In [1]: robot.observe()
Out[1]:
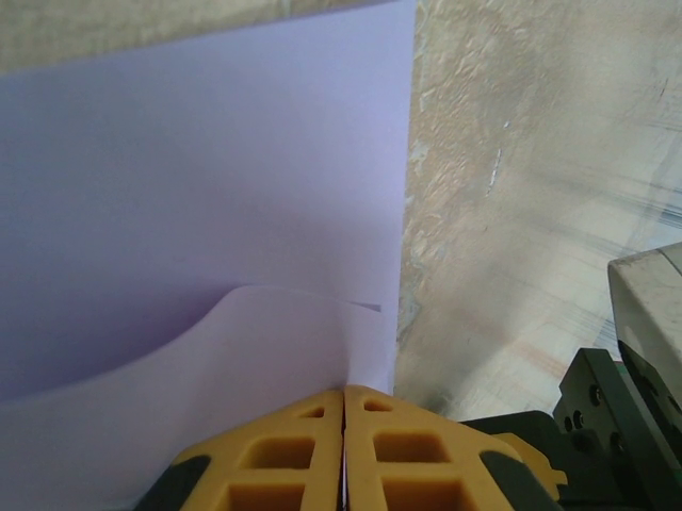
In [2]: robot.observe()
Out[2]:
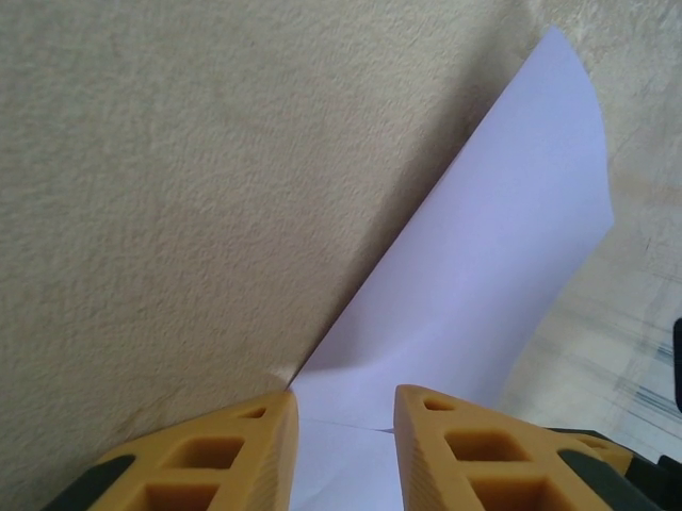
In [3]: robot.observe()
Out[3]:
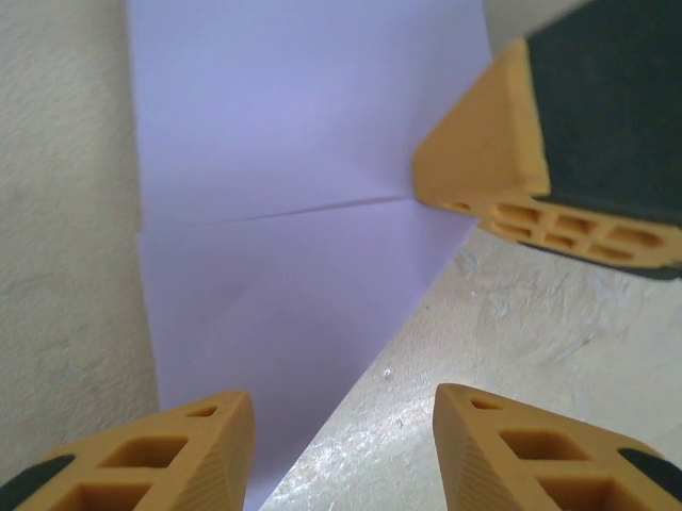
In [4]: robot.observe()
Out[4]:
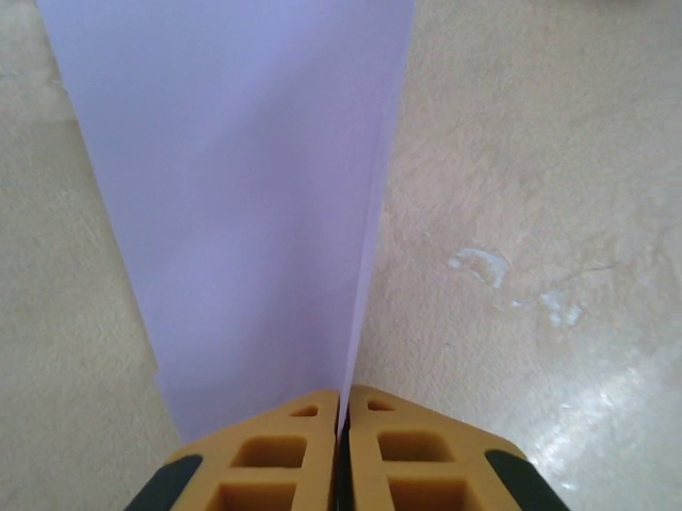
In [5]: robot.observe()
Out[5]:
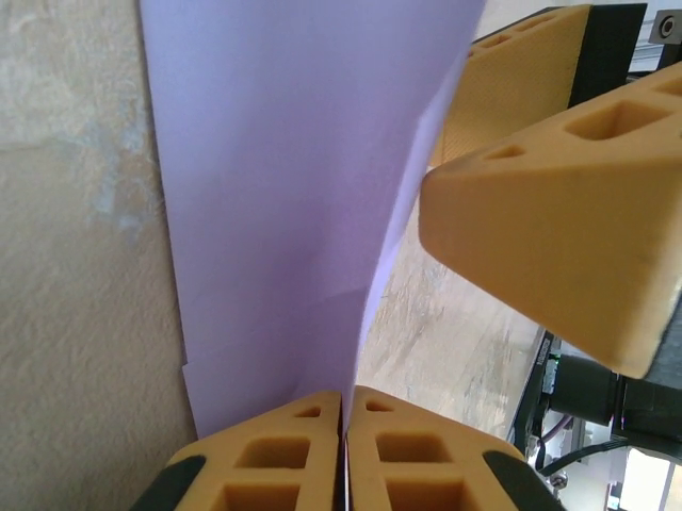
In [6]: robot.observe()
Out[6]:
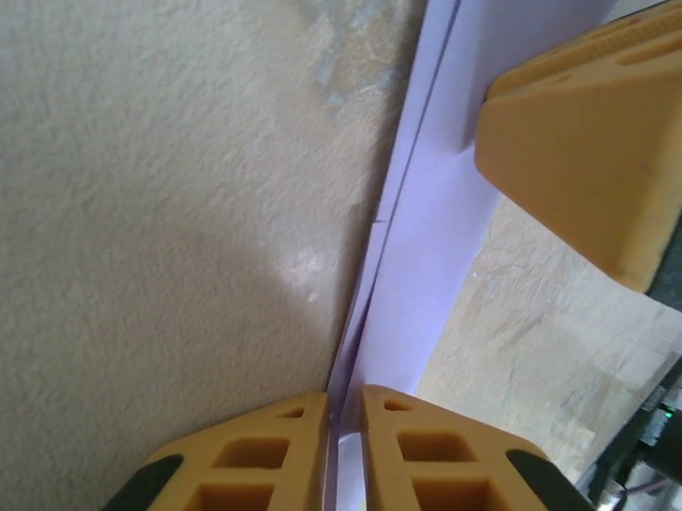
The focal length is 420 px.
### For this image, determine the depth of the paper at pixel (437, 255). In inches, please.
Around 4.0 inches.

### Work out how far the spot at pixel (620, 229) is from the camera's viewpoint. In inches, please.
Around 2.5 inches.

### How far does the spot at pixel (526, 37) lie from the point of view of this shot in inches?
Around 3.7 inches.

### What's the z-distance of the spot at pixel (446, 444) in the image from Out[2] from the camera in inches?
Around 2.6 inches.

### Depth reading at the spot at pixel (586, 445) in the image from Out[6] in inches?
Around 11.5 inches.

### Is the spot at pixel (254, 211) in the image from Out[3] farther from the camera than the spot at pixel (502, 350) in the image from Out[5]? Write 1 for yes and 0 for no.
0

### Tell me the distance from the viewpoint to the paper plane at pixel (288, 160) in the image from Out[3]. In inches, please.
Around 4.7 inches.

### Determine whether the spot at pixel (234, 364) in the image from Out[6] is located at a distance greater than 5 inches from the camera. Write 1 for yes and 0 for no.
0

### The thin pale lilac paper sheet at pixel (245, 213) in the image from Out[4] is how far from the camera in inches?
Around 4.0 inches.

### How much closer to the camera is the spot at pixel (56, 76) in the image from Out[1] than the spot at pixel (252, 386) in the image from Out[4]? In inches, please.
2.4 inches.

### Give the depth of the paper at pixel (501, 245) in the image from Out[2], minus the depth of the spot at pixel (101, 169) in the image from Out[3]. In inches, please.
0.8 inches.

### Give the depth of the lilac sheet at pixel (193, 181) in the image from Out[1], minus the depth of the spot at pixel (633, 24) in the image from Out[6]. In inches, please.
-1.3 inches.

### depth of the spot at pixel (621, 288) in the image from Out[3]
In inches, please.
Around 7.0 inches.

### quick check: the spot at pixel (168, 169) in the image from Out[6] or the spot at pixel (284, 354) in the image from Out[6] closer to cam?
The spot at pixel (168, 169) in the image from Out[6].

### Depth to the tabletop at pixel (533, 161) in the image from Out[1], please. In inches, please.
Around 4.9 inches.

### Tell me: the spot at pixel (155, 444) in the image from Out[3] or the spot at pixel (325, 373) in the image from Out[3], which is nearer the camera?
The spot at pixel (155, 444) in the image from Out[3].

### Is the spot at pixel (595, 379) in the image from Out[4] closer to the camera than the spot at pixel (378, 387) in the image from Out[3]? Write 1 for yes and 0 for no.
1

